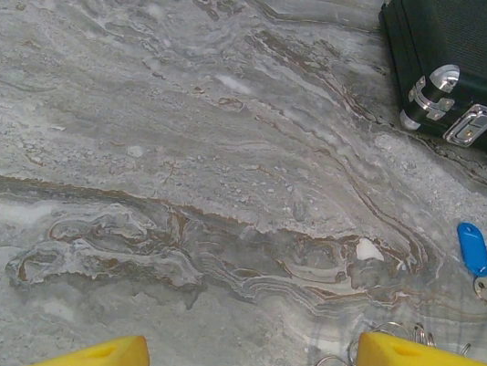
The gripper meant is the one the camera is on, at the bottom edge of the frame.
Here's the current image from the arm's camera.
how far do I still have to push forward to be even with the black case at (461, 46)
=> 10.8 inches
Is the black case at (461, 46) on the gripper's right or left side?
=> Right
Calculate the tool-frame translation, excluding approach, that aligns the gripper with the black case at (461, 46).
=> 7.2 inches to the right, 3.0 inches up
